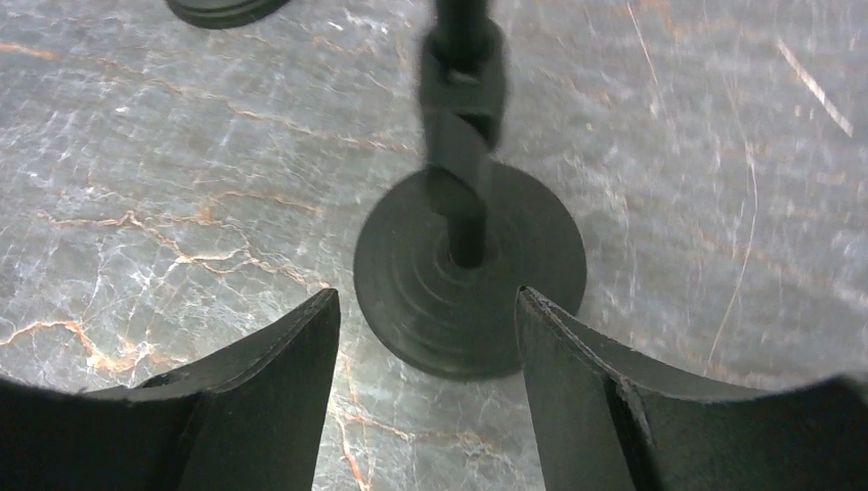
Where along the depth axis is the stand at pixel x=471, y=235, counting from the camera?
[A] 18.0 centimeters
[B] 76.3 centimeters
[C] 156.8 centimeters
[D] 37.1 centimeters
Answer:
A
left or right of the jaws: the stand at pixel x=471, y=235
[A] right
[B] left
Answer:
A
